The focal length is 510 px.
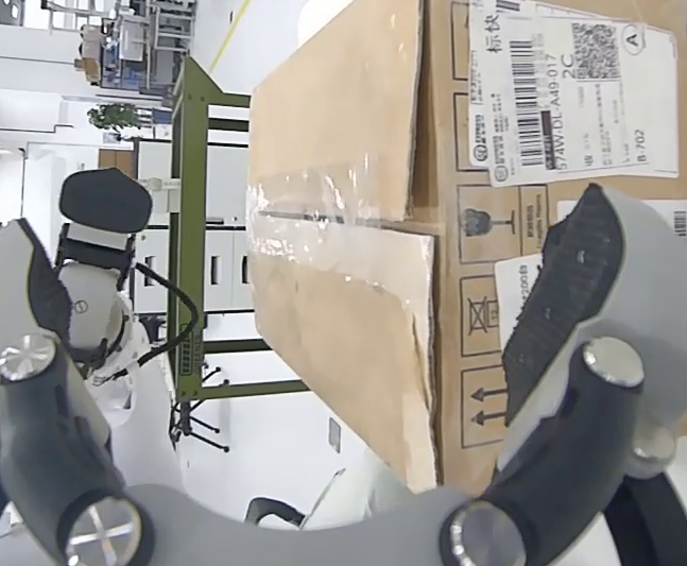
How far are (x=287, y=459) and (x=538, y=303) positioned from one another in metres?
2.986

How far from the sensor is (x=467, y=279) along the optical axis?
0.212 m

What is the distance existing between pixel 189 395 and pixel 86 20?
571.3cm

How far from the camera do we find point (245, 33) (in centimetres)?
352.7

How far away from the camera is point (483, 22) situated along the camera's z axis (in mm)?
200

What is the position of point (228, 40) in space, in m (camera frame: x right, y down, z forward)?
(-0.988, -1.995, 3.909)

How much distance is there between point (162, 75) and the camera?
5230 mm

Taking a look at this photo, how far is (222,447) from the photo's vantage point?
4076 mm

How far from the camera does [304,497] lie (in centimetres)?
265.1

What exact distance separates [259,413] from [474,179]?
11.062 feet

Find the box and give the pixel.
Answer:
(341, 204)

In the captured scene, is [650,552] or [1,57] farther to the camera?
[1,57]

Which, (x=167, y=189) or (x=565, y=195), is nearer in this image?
(x=565, y=195)

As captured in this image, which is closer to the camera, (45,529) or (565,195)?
(45,529)

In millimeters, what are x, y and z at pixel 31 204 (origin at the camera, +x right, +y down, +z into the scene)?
(-3865, -923, 5877)

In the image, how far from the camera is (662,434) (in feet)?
0.257

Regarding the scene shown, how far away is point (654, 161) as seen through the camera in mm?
248

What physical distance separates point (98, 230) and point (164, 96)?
18.517ft
